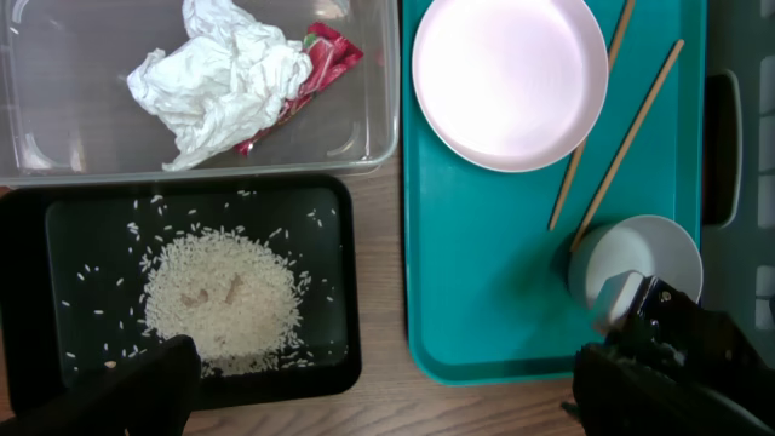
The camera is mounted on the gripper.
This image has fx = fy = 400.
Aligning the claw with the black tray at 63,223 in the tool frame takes 0.28 m left and 0.08 m down.
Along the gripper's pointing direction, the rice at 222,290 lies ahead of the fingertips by 0.22 m.
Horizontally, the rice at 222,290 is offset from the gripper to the left.
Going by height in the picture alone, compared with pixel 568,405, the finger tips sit higher.
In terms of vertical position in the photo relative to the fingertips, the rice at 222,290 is further up.
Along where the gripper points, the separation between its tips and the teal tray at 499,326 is 0.23 m.
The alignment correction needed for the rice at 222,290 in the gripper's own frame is 0.15 m left and 0.14 m down.
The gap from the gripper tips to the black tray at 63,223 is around 0.36 m.
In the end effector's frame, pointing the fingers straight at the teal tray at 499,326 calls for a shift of 0.11 m right and 0.19 m down.
